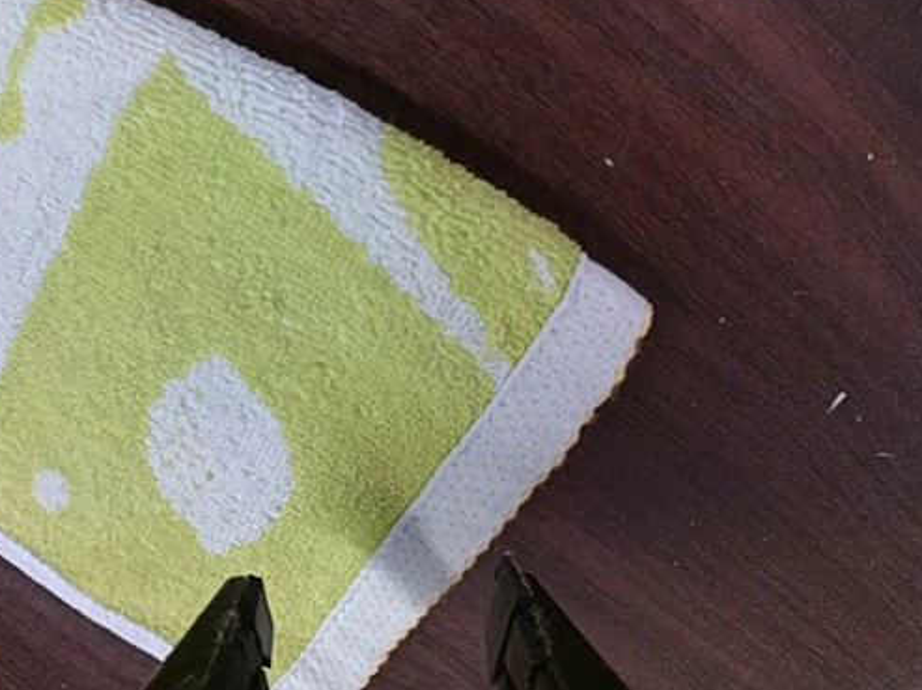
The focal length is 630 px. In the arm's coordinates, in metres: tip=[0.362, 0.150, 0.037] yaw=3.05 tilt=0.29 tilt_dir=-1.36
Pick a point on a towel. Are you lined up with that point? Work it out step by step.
Towel: pixel (187, 329)
Spot straight below the gripper: (387, 548)
Gap right in the picture ≈ -0.034 m
Gap up in the picture ≈ 0.043 m
Picture right, in the arm's axes = (cos(yaw), sin(yaw)) = (cos(3.05), sin(3.05)) = (-0.996, 0.091)
Picture up, in the arm's axes = (-sin(yaw), cos(yaw)) = (-0.091, -0.996)
Move = gap right × picture right + gap up × picture up = -0.034 × (-0.996, 0.091) + 0.043 × (-0.091, -0.996) = (0.030, -0.046) m
New position = tip + move = (0.362, 0.150) + (0.030, -0.046) = (0.392, 0.104) m
Length of the move = √(0.030² + (-0.046)²) = 0.055 m
Lined up (within 0.02 m)? 0.055 ≥ 0.02, so no
